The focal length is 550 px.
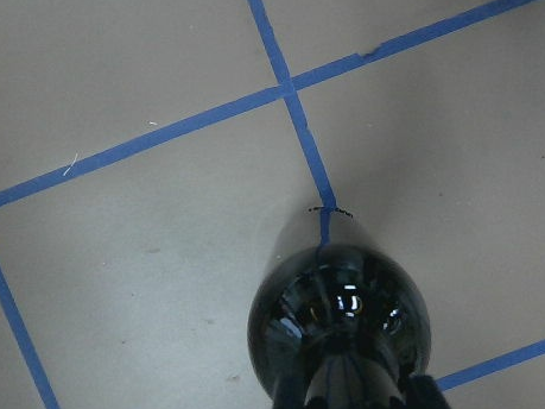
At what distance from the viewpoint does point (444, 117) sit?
1.234ft

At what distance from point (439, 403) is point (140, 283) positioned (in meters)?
0.300

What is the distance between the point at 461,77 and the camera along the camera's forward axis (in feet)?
1.224

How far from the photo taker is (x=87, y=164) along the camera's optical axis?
39.8 centimetres

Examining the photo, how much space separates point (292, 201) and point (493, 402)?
20.8 centimetres

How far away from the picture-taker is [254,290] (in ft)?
1.302

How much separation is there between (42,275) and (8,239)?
34mm

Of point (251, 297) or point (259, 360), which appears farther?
point (251, 297)

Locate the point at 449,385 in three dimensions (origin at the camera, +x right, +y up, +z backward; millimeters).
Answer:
(129, -132, -392)

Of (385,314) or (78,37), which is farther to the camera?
(78,37)

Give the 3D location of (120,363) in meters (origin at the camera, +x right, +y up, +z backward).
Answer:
(-0.110, -0.115, -0.409)

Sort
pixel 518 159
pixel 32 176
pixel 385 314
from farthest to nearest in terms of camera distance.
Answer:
pixel 32 176, pixel 518 159, pixel 385 314

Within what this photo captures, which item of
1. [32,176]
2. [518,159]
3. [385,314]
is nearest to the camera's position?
[385,314]

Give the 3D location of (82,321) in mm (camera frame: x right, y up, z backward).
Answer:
(-136, -84, -408)

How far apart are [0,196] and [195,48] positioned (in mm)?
173

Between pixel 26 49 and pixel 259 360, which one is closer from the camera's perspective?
pixel 259 360

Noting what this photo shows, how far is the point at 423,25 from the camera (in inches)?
14.65

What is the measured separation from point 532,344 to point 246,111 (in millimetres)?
266

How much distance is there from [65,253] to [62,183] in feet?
0.164

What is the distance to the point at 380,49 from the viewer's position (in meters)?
0.376

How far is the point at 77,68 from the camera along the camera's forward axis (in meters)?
0.393

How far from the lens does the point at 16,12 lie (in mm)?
393

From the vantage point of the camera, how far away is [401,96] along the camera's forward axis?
0.377m
